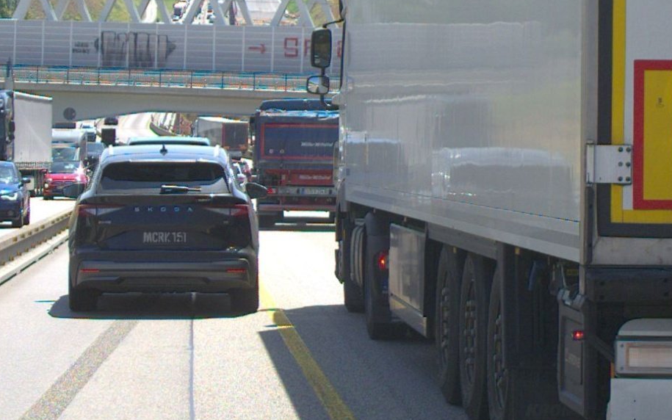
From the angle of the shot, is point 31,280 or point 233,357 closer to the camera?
point 233,357

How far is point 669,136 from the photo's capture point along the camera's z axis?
9079 mm

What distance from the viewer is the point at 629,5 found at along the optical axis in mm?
8962

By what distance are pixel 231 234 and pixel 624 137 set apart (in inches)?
547

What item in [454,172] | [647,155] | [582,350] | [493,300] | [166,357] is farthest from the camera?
[166,357]

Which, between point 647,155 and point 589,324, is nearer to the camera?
point 647,155

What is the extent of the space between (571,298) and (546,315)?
0.22 m

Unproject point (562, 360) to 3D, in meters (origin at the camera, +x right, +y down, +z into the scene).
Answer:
(1.04, 0.69, 11.67)

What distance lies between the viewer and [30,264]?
30064 millimetres

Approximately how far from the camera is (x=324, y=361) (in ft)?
59.9

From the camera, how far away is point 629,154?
9.04m

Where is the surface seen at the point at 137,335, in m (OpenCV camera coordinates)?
(-1.61, 1.02, 20.44)

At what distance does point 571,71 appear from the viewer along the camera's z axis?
34.5 feet

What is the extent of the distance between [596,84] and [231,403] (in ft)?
19.6

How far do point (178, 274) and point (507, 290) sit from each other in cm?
981

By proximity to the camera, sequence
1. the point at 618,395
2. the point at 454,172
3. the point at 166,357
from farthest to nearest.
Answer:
the point at 166,357, the point at 454,172, the point at 618,395

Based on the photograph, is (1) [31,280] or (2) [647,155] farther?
(1) [31,280]

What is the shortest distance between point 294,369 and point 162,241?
18.5 ft

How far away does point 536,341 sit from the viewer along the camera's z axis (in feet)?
41.0

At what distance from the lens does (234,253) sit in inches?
901

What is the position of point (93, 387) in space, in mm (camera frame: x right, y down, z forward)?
(-1551, 1126, 16064)

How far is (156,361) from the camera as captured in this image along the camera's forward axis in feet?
59.4

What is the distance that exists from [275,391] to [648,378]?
6866 millimetres
